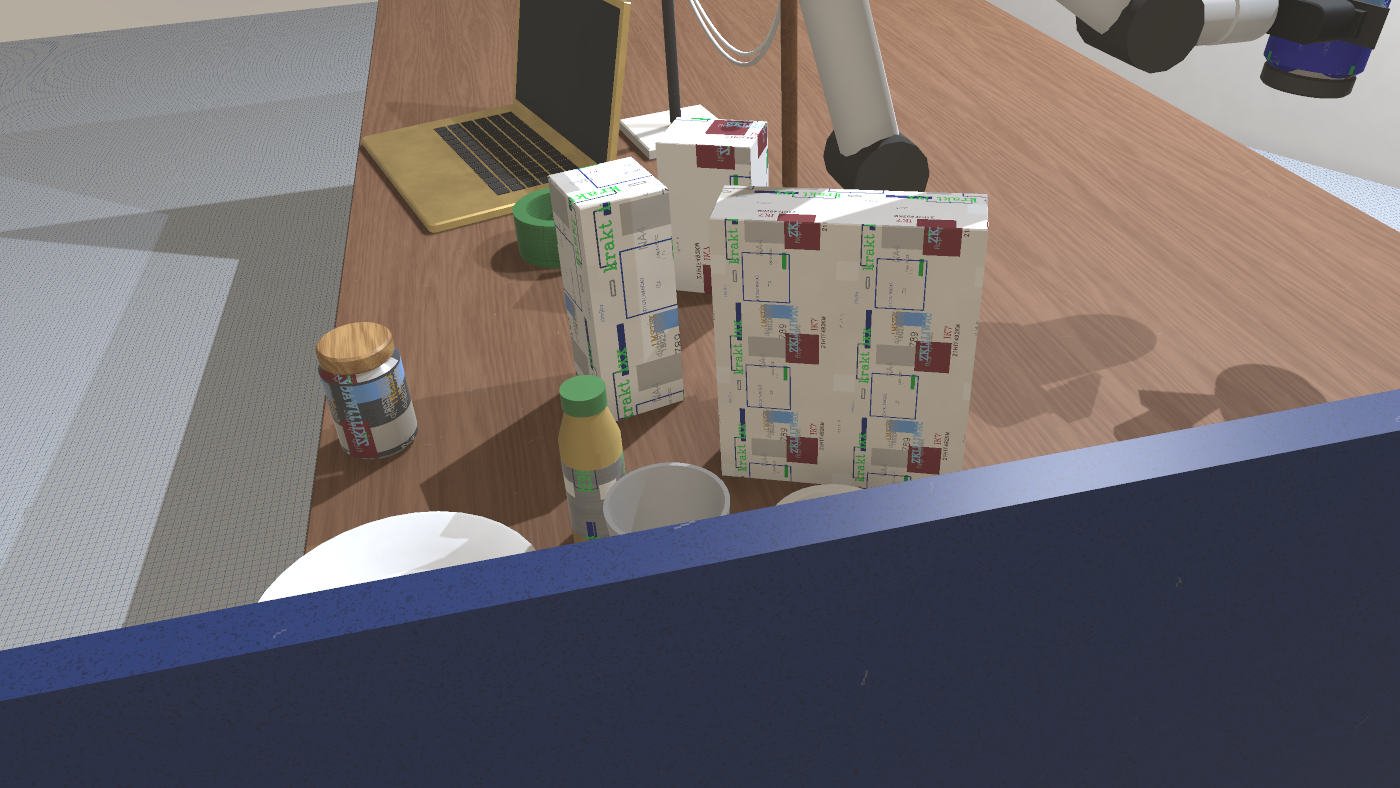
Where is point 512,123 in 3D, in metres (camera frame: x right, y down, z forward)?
(-0.254, -0.366, 1.430)

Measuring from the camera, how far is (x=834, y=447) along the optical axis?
0.768m

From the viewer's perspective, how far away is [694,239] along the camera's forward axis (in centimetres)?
101.0

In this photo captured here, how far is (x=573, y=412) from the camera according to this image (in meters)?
0.678

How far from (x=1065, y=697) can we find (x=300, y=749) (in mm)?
265

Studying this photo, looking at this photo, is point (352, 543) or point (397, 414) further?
point (397, 414)

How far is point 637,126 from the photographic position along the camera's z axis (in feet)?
4.559

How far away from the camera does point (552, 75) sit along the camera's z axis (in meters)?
1.363

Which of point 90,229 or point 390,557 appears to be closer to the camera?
point 390,557

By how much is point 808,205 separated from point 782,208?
0.017m

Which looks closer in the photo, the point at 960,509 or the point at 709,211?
the point at 960,509

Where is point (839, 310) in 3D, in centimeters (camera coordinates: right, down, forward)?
(9.3, -5.5, 70.3)

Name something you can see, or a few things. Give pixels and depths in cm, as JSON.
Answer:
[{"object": "jar", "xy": [366, 390], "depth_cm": 80.4}, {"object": "bottle", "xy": [588, 454], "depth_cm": 68.9}]

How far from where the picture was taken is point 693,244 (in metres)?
1.013

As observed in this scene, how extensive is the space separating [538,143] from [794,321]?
0.756 meters

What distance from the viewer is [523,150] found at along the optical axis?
53.12 inches

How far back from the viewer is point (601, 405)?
0.681m

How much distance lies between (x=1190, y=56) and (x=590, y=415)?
9.538 ft
